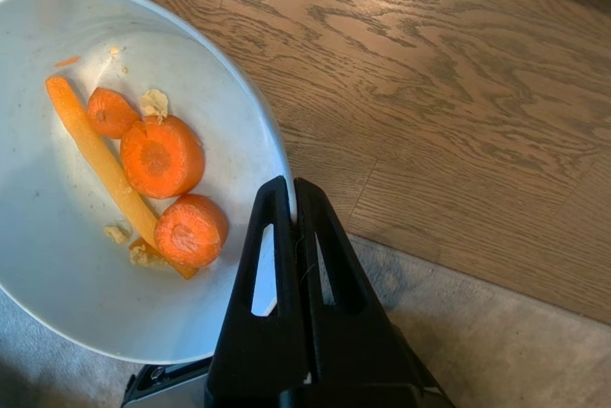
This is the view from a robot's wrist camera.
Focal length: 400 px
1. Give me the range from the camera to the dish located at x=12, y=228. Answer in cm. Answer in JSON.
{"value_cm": 14.8}
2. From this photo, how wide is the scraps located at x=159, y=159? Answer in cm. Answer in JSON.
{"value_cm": 3.1}
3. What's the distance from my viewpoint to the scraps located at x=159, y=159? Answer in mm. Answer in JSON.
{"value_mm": 146}
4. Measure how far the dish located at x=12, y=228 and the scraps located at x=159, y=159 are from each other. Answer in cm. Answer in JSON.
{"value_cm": 6.1}
